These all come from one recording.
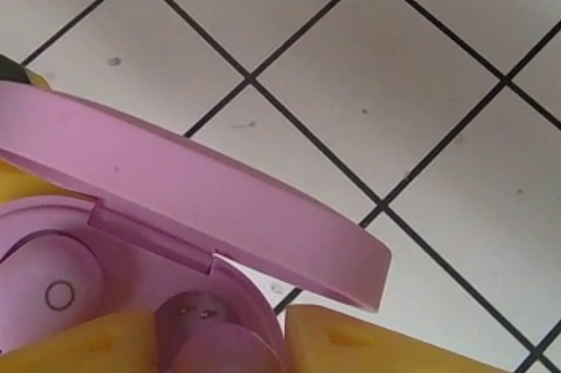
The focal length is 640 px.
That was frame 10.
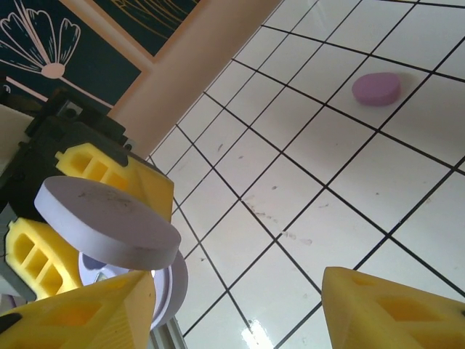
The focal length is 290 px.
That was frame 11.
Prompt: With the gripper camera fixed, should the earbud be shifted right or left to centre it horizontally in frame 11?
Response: Left

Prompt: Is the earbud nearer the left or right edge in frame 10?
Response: Left

